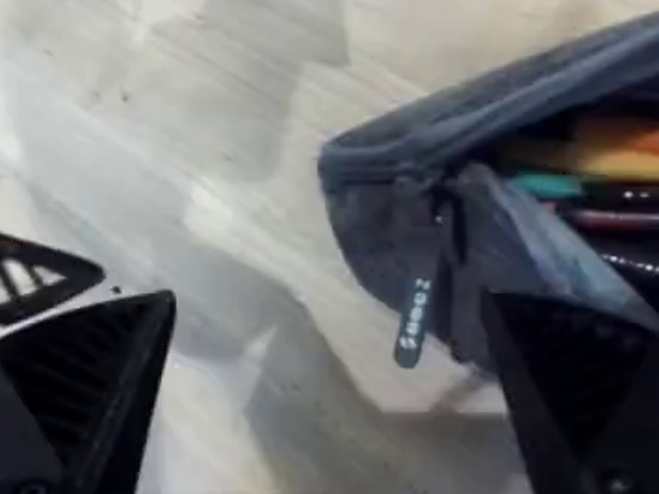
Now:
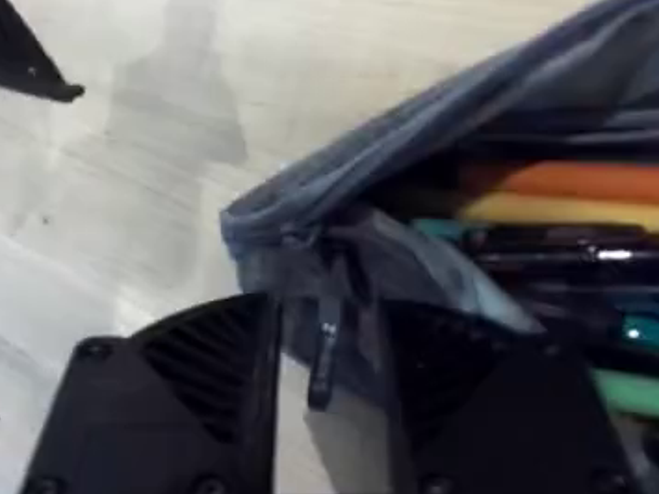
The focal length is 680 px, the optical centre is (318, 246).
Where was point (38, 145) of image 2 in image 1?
[124, 20]
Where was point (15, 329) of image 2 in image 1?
[83, 203]
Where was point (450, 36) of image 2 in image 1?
out of view
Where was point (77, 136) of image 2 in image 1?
[166, 16]
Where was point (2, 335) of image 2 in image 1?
[69, 206]
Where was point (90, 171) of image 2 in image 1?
[177, 54]
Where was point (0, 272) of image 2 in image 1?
[72, 144]
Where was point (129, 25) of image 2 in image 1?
out of view
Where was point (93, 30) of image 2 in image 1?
out of view
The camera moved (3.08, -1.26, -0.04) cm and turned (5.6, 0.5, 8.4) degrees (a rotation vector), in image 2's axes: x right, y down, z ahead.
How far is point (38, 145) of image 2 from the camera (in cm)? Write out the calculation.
Same point in image 1: (124, 20)
Lens distortion: small
Without the rotation = (124, 20) rotated by (-5.6, -0.5, -8.4) degrees = (97, 121)
Disparity in x = 97 - 38 = 59 px
Pixels from centre = 97 - 318 = -221 px
Depth = (focal length * move right - pixels from centre * move ahead) / disparity = (680 * 3.08 - (-221) * (-0.04)) / 59 = (2094.4 - 8.84) / 59 = 2085.56 / 59 = 35.3 cm
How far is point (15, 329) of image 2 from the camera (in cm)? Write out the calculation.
Same point in image 1: (83, 203)
Lens distortion: small
Without the rotation = (83, 203) rotated by (-5.6, -0.5, -8.4) degrees = (77, 305)
Disparity in x = 77 - 15 = 62 px
Pixels from centre = 77 - 318 = -241 px
Depth = (focal length * move right - pixels from centre * move ahead) / disparity = (680 * 3.08 - (-241) * (-0.04)) / 62 = (2094.4 - 9.64) / 62 = 2084.76 / 62 = 33.6 cm
